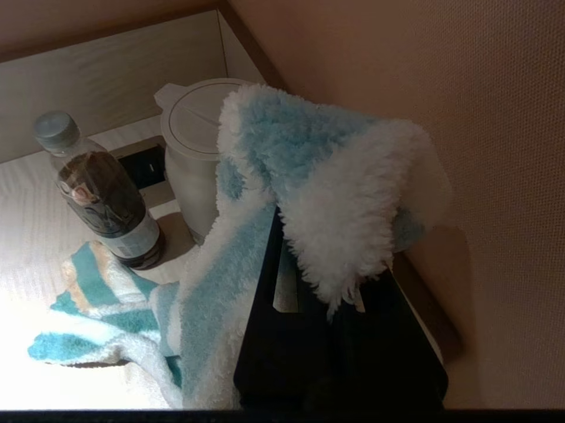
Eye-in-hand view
- In this picture, how far from the camera is the surface at 158,243, in cm?
- ~47.7 cm
- I wonder if the surface at 104,151 is further away from the camera than the surface at 158,137. Answer yes or no.
- No
- Please tell me the depth of the surface at 288,53 as seen from the camera. (Unit: cm)
- ~40.2 cm
- Camera-to-surface at 422,62 range, in cm?
- ~22.6 cm
- How far off is the surface at 90,324 from whoever took this picture, in cm?
- ~43.6 cm
- How far into the scene is the surface at 261,24, counting from the camera, in cm?
- ~44.2 cm
